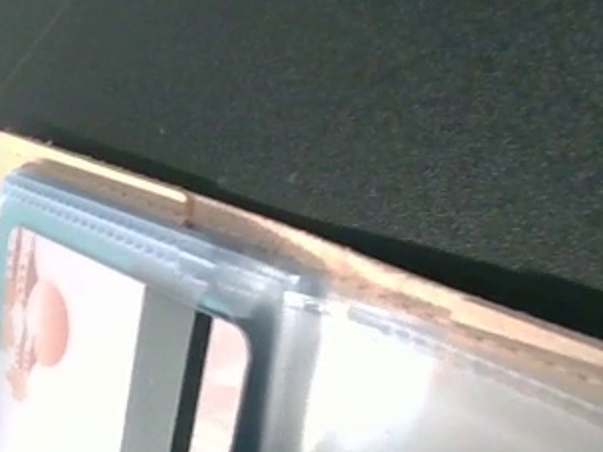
<question>Depth difference? the red blotch at x=50, y=324 vs. the point at x=363, y=296. Measure in centimeters.</question>
<answer>Roughly 2.8 cm farther from the camera.</answer>
<question>Tell me the distance from the camera to the point at x=64, y=28. Measure in centimeters.</question>
<answer>About 13.3 cm.</answer>
<question>Guess how far the point at x=217, y=159 is from the lens. Measure in centimeters.</question>
<answer>It's 10.4 cm away.</answer>
<question>Estimate the distance from the camera to the point at x=481, y=363. Measure in centimeters.</question>
<answer>Estimated at 7.2 cm.</answer>
<question>What is the Euclidean distance between the red blotch at x=50, y=324 and the point at x=64, y=28, in centimeters?</question>
<answer>I get 5.4 cm.</answer>
